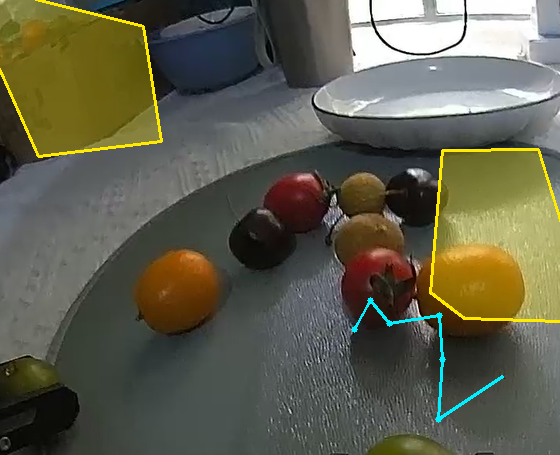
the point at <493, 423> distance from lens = 12.7 cm
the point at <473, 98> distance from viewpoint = 34.7 cm
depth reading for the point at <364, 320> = 17.1 cm
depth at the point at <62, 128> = 52.9 cm
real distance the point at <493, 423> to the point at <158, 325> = 13.6 cm
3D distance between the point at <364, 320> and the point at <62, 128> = 48.3 cm
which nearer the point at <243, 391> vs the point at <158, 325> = The point at <243, 391>
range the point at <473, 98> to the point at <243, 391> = 28.5 cm
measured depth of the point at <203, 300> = 20.1 cm
